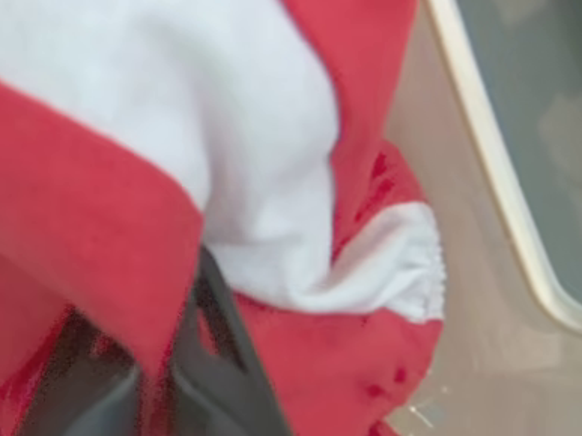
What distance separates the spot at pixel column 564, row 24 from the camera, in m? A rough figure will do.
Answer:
0.40 m
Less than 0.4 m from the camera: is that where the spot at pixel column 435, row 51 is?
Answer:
yes
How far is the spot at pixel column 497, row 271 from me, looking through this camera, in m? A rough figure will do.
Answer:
0.17 m
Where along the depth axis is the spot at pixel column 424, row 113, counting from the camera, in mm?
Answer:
172 mm
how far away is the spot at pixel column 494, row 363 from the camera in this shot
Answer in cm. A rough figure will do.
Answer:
18 cm
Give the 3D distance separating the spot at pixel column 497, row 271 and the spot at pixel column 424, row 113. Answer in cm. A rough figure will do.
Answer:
4 cm
